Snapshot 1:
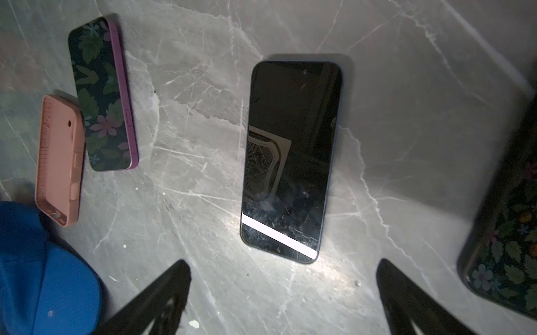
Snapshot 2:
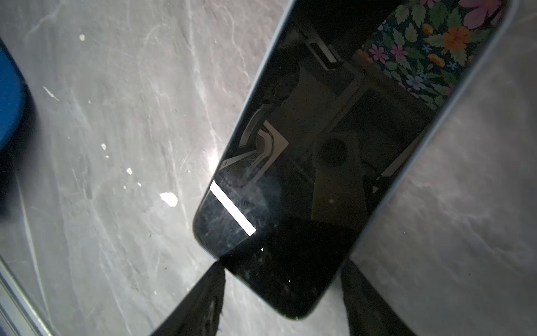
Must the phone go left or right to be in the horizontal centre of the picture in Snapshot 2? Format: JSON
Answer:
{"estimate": "left"}
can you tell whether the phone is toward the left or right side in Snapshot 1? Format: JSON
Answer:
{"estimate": "left"}
